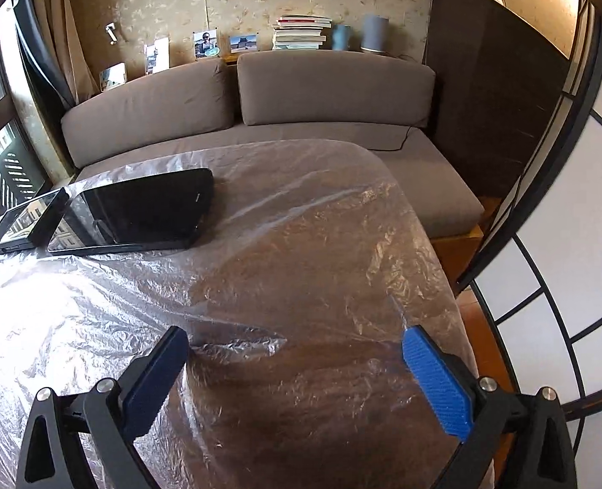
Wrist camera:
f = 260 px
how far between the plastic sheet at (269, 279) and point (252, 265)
1.2 cm.

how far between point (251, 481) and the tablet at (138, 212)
16.4 cm.

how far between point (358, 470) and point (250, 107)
118.4 cm.

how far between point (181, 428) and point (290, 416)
4.6 cm.

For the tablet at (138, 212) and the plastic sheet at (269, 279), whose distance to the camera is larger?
The tablet.

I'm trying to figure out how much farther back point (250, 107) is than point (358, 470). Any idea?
93.5 cm.

